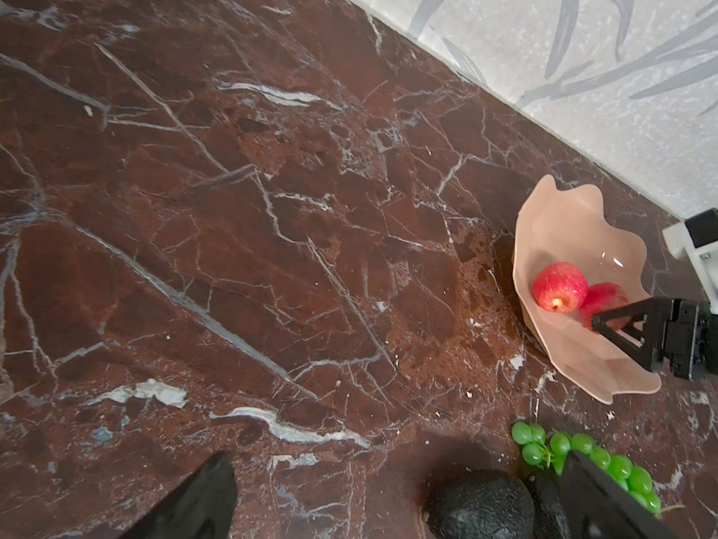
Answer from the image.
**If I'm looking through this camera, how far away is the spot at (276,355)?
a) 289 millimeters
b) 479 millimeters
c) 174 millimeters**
a

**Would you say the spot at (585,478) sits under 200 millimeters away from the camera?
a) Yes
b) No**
a

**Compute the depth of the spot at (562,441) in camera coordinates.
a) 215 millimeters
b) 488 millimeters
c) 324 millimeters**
c

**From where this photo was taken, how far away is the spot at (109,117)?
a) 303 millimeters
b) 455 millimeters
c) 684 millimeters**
a

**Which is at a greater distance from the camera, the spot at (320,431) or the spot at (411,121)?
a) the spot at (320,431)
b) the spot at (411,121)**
b

